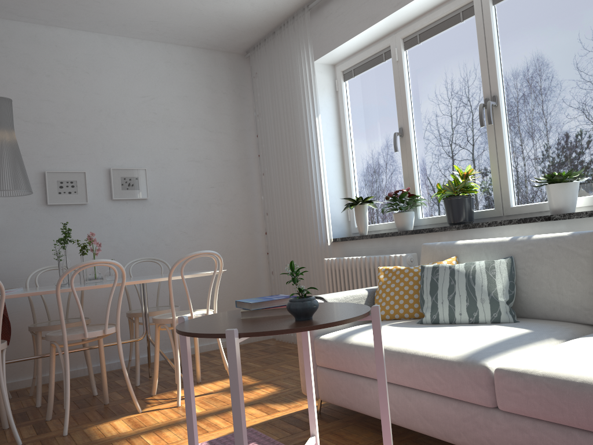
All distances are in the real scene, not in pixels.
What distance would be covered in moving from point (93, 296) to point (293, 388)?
2031 millimetres

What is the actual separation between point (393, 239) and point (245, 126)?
225 centimetres

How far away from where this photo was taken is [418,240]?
11.4 ft

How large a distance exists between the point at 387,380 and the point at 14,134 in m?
2.64

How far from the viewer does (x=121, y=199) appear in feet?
14.6

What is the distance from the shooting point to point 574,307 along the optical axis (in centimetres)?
221

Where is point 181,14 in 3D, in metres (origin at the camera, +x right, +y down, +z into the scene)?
(-0.96, -1.81, 4.29)

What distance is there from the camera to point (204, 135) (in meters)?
4.96

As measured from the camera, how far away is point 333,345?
2454mm

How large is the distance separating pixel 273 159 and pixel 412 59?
5.32ft

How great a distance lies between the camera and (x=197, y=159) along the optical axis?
193 inches

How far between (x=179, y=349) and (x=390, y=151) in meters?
2.21

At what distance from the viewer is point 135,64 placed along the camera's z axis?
15.2 ft

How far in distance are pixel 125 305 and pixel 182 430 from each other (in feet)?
6.69

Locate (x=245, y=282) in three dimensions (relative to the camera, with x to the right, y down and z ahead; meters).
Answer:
(-0.50, 0.50, 5.08)

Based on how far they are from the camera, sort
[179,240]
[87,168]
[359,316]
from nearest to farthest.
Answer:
[359,316]
[87,168]
[179,240]

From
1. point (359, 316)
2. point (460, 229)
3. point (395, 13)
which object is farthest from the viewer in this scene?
point (395, 13)

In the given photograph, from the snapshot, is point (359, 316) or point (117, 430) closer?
point (359, 316)

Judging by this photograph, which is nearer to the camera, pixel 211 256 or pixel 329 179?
pixel 211 256

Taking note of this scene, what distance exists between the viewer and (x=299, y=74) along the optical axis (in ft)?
14.4

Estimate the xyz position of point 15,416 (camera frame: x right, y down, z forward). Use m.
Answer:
(-1.75, 1.15, 3.19)

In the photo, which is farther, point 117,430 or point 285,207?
point 285,207

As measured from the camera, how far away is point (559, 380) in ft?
5.04
